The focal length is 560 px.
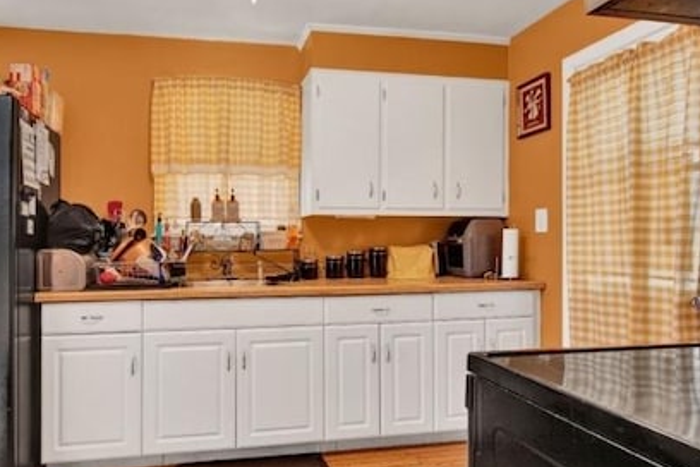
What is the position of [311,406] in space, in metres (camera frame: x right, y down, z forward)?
(-0.20, 0.89, 2.84)

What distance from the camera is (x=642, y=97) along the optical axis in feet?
8.57

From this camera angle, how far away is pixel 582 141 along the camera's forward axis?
2.99 metres

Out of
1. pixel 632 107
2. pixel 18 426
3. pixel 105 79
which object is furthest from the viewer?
pixel 105 79

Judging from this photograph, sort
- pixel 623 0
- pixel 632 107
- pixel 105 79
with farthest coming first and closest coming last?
pixel 105 79 > pixel 632 107 > pixel 623 0

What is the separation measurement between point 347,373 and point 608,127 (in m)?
1.72

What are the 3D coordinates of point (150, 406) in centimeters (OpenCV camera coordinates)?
(-97, 84, 259)

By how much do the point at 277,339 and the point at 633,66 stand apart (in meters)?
2.04

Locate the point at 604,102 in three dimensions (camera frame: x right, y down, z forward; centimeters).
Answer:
(118, -61, 285)

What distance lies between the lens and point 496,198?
144 inches

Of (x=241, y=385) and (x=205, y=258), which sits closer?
(x=241, y=385)

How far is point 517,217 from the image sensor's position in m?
3.59

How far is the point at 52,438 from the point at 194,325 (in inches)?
33.1

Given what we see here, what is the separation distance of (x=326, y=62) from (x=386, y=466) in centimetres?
230

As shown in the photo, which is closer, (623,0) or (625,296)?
(623,0)

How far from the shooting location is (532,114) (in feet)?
11.4

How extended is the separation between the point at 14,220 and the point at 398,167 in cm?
213

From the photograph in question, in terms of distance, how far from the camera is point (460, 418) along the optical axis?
3.11 metres

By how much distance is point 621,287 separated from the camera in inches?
106

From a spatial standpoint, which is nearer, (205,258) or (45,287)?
(45,287)

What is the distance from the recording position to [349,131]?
134 inches

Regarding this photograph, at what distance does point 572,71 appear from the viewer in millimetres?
3145

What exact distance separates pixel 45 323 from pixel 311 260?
5.22 feet
